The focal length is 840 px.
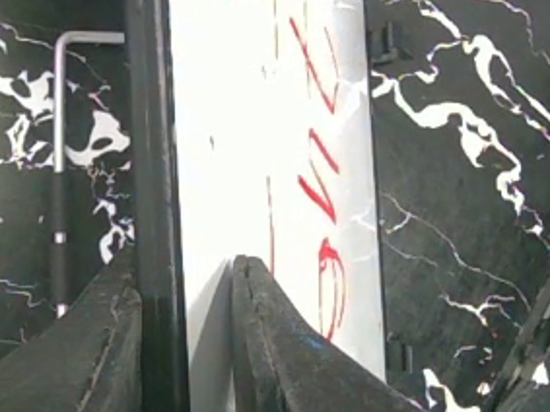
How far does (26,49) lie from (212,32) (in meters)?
0.243

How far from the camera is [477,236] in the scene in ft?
1.479

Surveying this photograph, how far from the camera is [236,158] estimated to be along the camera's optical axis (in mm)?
150

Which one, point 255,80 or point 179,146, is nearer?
point 179,146

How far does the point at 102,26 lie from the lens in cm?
37.2

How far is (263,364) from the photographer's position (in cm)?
9.5

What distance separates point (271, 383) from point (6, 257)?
288 mm

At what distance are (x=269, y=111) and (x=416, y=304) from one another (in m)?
0.277

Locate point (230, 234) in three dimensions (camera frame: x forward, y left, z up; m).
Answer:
(0.143, 0.008, -0.005)

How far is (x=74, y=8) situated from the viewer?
0.367 metres

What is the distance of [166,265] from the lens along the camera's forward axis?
0.118 m

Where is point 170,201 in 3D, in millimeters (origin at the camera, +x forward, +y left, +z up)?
(118, 15, 1)

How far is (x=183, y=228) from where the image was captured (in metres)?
0.119

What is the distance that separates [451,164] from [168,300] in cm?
34.6

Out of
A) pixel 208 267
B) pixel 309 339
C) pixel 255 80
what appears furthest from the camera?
pixel 255 80

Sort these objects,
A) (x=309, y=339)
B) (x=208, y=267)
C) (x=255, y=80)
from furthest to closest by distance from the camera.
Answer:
(x=255, y=80), (x=208, y=267), (x=309, y=339)

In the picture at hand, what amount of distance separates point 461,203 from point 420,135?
0.138 feet

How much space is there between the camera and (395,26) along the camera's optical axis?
431mm

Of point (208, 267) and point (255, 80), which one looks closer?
point (208, 267)

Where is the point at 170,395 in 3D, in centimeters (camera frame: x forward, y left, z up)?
(11.6, 1.5, -2.6)

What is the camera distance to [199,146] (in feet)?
0.420

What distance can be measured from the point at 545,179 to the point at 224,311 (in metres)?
0.368
